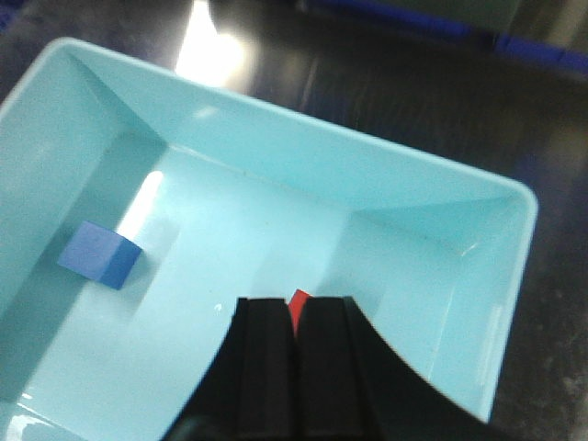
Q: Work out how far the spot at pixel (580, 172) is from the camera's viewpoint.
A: 37.3 centimetres
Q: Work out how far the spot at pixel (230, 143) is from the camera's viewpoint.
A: 33.6 centimetres
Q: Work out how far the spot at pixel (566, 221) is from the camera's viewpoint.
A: 35.6 centimetres
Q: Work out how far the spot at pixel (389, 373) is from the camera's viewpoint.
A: 8.3 centimetres
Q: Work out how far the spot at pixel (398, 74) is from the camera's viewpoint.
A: 41.7 centimetres
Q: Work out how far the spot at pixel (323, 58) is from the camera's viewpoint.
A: 43.0 centimetres
